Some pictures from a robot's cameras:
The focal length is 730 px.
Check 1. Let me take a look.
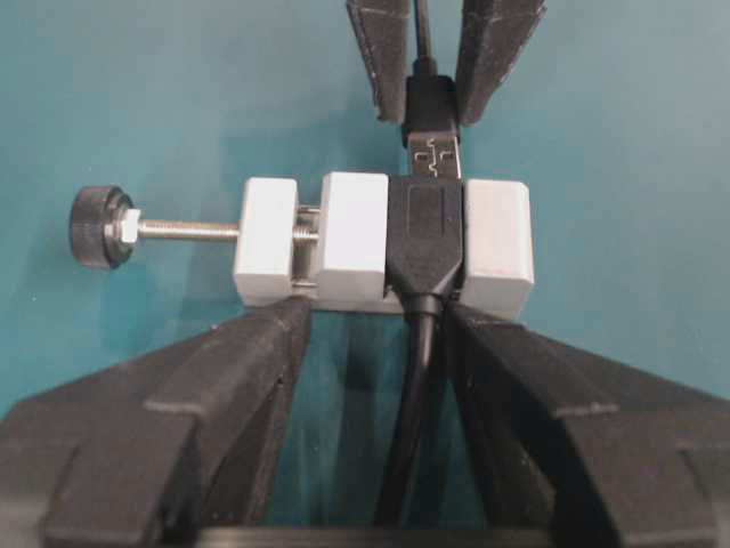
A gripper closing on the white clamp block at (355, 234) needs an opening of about 0.014 m.
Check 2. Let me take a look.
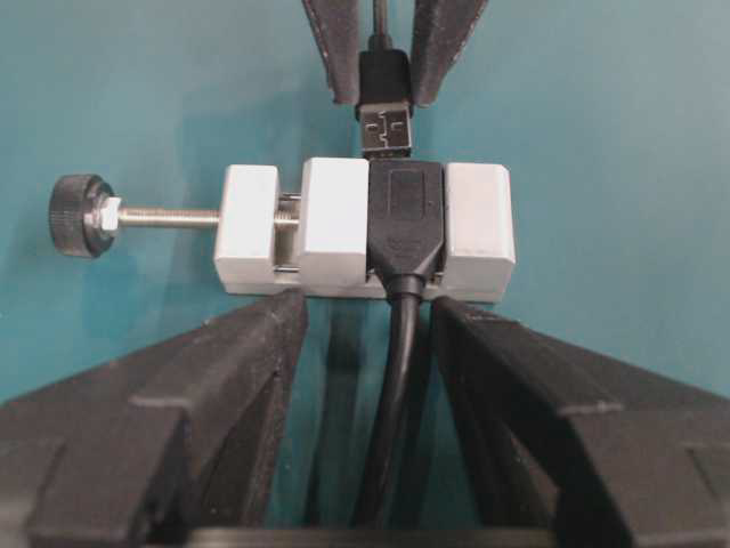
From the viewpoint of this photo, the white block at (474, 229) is 0.146 m away.
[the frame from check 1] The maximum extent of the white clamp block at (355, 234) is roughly 0.027 m.
